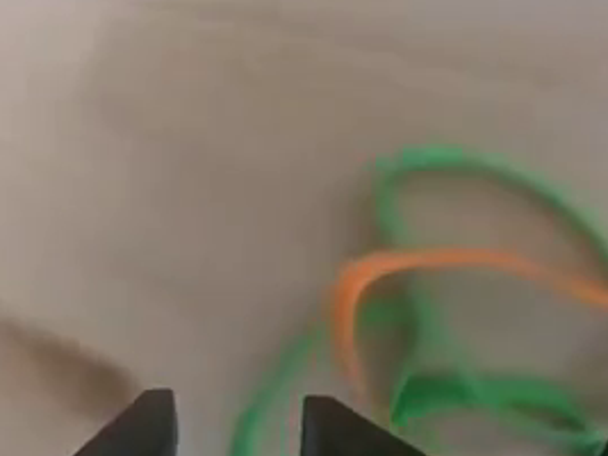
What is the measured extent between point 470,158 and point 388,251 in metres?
0.020

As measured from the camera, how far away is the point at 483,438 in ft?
0.472

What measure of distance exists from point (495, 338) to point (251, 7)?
70 mm

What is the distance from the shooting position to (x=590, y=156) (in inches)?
4.85

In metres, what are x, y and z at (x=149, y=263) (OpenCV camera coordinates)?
(-0.028, 0.006, 0.131)

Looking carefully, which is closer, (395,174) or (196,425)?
(395,174)

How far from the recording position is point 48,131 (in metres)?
0.122

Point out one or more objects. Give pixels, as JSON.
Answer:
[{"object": "green band", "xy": [470, 381]}, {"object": "orange band", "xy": [536, 324]}]

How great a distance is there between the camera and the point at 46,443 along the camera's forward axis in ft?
0.486

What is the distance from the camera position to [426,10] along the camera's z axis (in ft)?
0.378

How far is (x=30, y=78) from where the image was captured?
0.389 ft

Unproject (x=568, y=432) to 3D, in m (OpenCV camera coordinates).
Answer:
(0.047, 0.038, 0.143)

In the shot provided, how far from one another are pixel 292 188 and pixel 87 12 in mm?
43

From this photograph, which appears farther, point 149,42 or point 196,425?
point 196,425

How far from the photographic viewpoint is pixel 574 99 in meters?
0.120

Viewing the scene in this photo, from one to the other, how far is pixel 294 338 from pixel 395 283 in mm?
21

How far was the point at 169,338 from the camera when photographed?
137 millimetres
